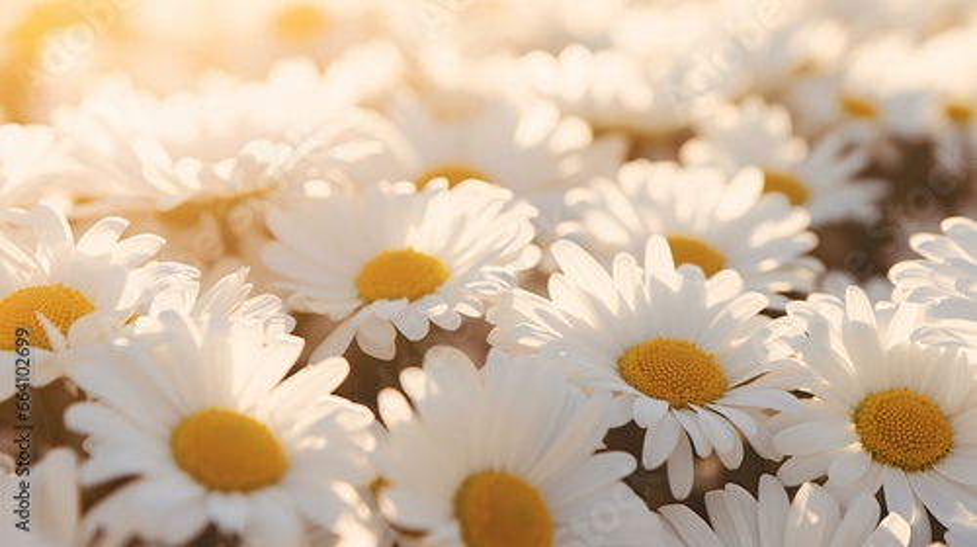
(1) At what distance from the camera does point (712, 67) appear? I need it in mm. Tell me briefly.
Solution: About 424 mm from the camera.
(2) Need the closer of the yellow pollen disc at pixel (227, 452) and the white daisy at pixel (215, 155) to the camera. Answer in a sentence.
Solution: The yellow pollen disc is nearer.
(3) From this vantage point, how far off is point (217, 131)? I need it in mm. Tell me briefly.
Solution: Roughly 333 mm from the viewpoint.
(4) Relative to the camera, is point (559, 172) farther off than point (794, 378)? (yes/no)
Solution: Yes.
